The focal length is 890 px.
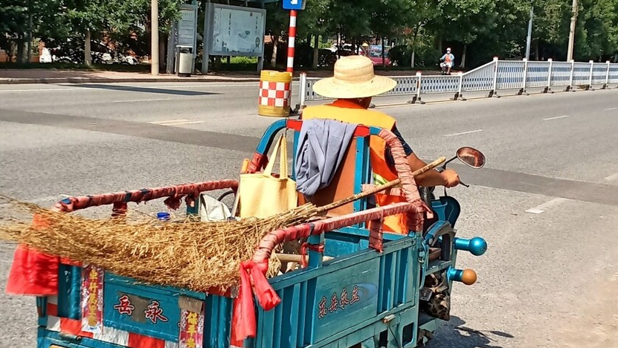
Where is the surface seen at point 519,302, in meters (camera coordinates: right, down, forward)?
(1.60, 0.98, 6.71)

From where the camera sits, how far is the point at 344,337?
374 cm

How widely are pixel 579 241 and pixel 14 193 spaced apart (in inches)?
229

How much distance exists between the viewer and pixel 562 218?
396 inches

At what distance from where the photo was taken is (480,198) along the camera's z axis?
36.0 feet

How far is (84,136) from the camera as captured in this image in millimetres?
13489

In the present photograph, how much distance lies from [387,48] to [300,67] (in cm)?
2295

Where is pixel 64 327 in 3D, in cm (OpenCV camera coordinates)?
(-100, 63, 363)

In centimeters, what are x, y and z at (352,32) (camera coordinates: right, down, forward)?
(215, -706, 4454)

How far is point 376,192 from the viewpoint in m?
4.30

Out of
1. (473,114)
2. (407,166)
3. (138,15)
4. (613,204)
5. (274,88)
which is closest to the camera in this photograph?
(407,166)

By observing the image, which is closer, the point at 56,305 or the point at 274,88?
the point at 56,305

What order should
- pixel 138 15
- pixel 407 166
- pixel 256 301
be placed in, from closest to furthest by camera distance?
pixel 256 301 → pixel 407 166 → pixel 138 15

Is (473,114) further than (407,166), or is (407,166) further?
(473,114)

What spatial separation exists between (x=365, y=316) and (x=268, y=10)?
36.8 m

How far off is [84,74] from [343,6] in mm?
17347

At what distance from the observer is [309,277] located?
3428 millimetres

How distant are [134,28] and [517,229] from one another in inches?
1081

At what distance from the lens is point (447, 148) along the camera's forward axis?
15106mm

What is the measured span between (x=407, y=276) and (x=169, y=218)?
116cm

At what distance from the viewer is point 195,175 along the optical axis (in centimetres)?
1101

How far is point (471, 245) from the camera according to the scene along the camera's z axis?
4.92m

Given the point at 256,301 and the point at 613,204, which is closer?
the point at 256,301
